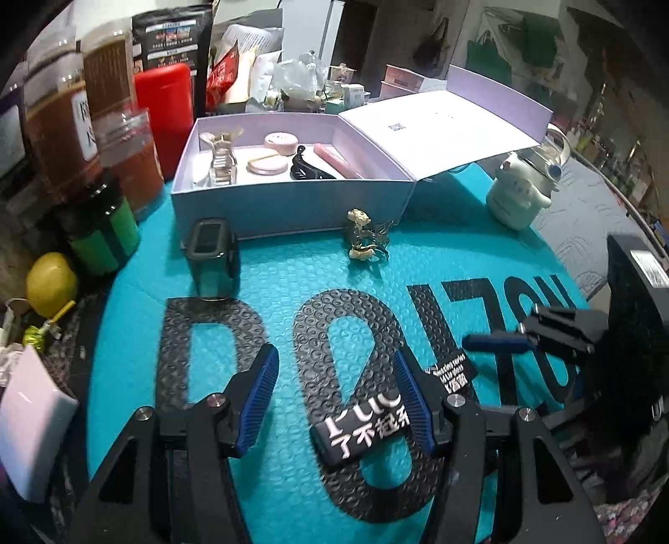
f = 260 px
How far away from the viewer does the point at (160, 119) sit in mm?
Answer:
203
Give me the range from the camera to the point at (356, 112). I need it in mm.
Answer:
339
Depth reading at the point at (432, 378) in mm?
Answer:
91
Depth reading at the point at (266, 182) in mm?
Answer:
184
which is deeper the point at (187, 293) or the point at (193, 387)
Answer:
point at (187, 293)
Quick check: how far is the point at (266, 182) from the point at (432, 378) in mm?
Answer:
175
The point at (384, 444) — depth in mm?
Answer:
133
